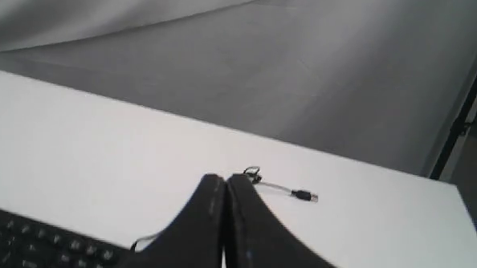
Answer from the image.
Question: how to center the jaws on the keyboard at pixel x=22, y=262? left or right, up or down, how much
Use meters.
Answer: 0.200 m to the left, then 0.214 m down

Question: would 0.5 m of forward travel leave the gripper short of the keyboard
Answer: no

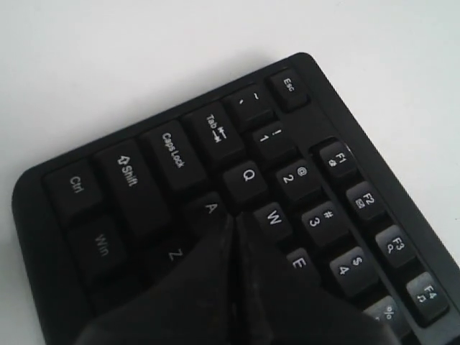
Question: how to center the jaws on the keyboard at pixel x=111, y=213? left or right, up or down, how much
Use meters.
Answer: 0.045 m to the left, then 0.008 m up

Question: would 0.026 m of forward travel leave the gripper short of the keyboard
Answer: no

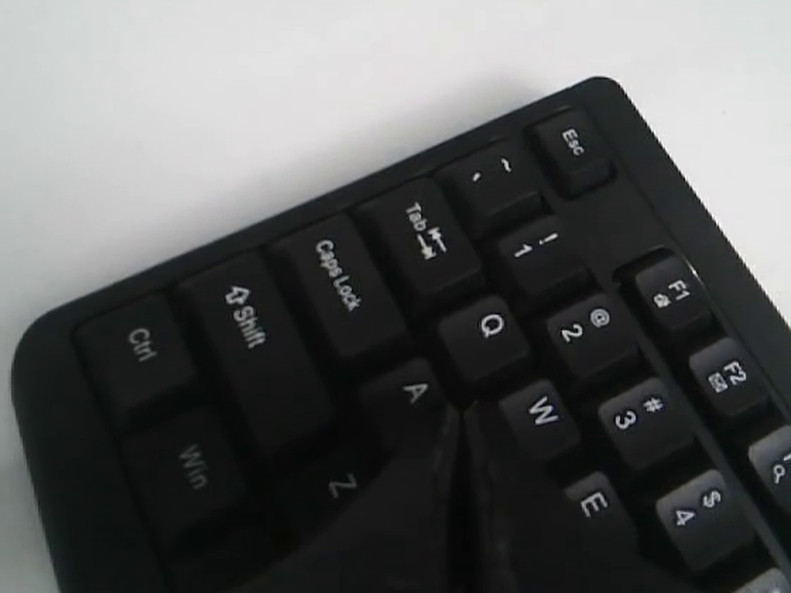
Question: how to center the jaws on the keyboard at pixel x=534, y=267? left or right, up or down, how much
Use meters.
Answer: 0.016 m to the right, then 0.030 m up

